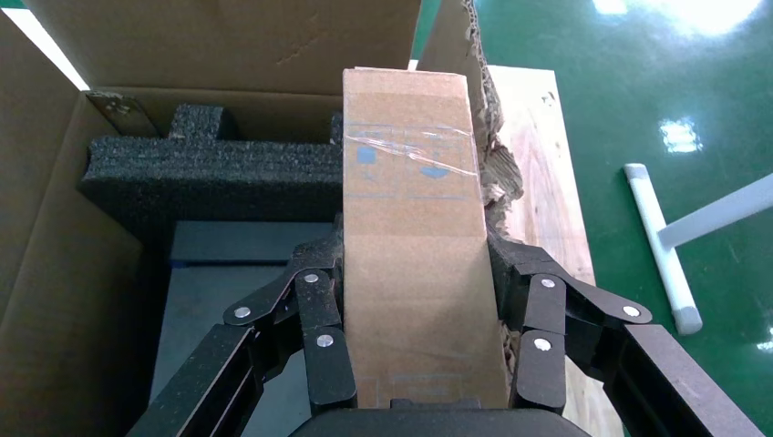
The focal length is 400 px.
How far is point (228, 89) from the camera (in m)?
0.370
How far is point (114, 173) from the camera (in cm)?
32.6
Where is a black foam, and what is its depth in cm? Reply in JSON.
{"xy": [191, 177], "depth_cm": 33.7}
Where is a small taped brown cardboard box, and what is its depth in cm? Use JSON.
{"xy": [419, 320], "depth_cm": 13.4}
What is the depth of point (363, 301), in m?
0.134
